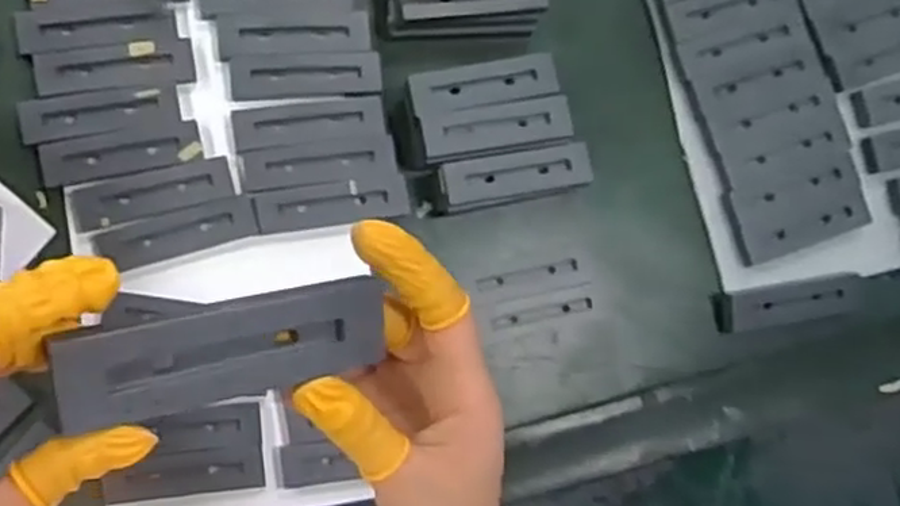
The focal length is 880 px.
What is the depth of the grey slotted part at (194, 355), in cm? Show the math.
Edge pixels: (48, 373), (382, 311)
Physical size ≈ 10.8 cm
Apparent size = √((382 - 48)² + (373 - 311)²) = 340 px
Depth = focal length · physical size / apparent size = 880 · 10.8 / 340 = 28.0 cm
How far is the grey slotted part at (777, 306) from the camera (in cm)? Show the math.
Edge pixels: (714, 314), (862, 292)
Physical size ≈ 11.5 cm
Apparent size = √((862 - 714)² + (314 - 292)²) = 150 px
Depth = focal length · physical size / apparent size = 880 · 11.5 / 150 = 67.5 cm
